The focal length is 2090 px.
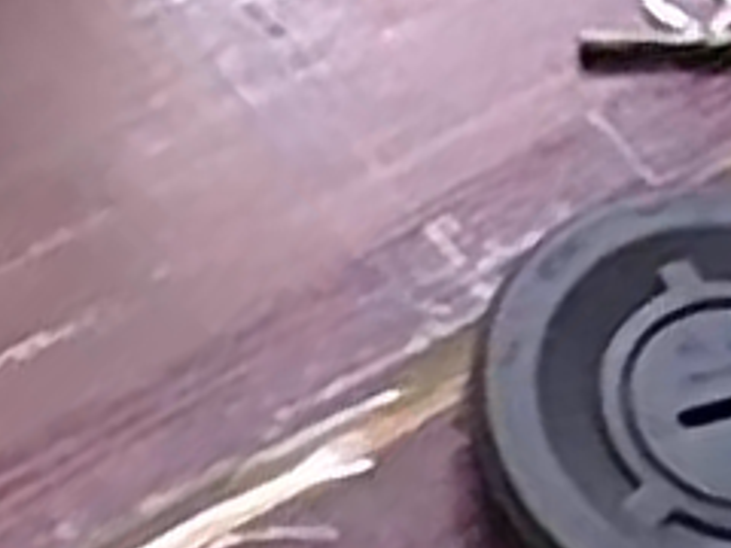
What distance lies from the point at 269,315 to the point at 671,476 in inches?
4.45

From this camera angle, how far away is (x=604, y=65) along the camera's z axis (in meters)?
0.589

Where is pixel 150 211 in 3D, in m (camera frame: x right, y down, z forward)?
(-0.056, -0.016, 0.550)

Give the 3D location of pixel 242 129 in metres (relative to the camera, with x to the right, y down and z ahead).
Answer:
(-0.033, -0.039, 0.564)

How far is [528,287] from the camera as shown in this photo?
517mm

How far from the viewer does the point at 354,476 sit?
51.1 cm

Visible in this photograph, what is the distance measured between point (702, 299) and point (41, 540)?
0.172m

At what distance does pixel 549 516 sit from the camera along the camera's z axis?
48.3cm

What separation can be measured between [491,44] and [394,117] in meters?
0.039

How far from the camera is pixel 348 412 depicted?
520mm

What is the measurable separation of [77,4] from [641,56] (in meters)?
0.159

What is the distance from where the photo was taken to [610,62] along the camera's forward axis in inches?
23.21

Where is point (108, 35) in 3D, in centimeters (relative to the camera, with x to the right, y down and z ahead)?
(-7.1, -6.6, 57.9)

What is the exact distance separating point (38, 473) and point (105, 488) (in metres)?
0.017

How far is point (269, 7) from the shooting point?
590 millimetres

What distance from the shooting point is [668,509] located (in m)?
0.487

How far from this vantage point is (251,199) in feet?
1.814

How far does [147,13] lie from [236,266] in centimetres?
8.5
